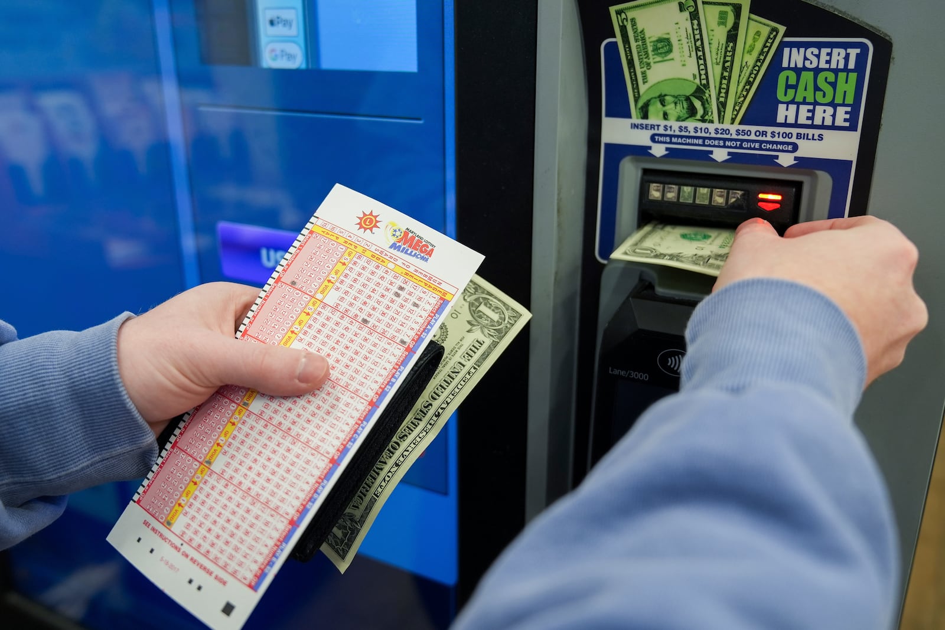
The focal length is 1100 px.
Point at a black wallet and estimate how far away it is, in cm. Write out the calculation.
Pixel: (368, 451)
Edge pixels: (299, 559), (439, 344)
Span in the image = sqrt((439 - 299)**2 + (559 - 344)**2) = 257 px
Actual span ~ 11.5 cm
Distance from the camera = focal length * actual span / span in the image = 1100 * 11.5 / 257 = 49.2 cm
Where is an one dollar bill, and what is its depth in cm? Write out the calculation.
Pixel: (434, 406)
Edge pixels: (333, 562), (503, 293)
Span in the image = sqrt((503 - 333)**2 + (562 - 293)**2) = 318 px
Actual span ~ 15.5 cm
Distance from the camera = focal length * actual span / span in the image = 1100 * 15.5 / 318 = 53.6 cm
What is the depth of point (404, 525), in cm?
70.1
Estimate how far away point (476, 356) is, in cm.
54.3
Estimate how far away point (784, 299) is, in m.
0.394
